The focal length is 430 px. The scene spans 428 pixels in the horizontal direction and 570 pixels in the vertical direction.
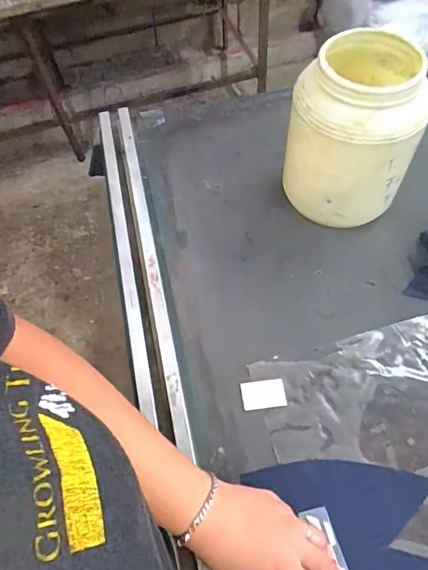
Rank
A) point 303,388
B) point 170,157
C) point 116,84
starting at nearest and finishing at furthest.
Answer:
point 303,388, point 170,157, point 116,84

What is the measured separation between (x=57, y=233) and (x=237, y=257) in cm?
123.1

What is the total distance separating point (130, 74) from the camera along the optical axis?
2236 millimetres

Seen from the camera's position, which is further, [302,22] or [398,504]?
[302,22]

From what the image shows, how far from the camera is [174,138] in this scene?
74.5cm

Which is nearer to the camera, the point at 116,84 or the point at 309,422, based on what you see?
the point at 309,422

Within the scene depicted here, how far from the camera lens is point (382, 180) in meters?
0.537

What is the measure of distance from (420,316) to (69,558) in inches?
20.07

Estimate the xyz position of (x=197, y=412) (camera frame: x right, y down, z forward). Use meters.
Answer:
(-0.019, 0.148, 0.506)

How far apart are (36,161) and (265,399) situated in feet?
5.473

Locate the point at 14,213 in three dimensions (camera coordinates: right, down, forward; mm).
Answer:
(-821, -295, 1784)

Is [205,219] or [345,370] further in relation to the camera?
[205,219]

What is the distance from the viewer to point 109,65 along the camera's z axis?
2.160 metres

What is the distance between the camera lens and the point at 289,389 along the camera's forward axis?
512mm

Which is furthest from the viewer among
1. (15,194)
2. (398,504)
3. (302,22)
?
(302,22)

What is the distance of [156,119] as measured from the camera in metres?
0.784

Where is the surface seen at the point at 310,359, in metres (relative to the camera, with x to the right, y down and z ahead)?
(0.117, 0.090, 0.530)

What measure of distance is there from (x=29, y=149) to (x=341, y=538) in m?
1.821

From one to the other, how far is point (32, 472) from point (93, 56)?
7.600 feet

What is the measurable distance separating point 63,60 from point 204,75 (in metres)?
0.708

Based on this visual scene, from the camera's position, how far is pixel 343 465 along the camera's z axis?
46.7cm

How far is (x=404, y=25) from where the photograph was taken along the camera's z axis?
1.506 metres

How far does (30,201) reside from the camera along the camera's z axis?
1.784 metres
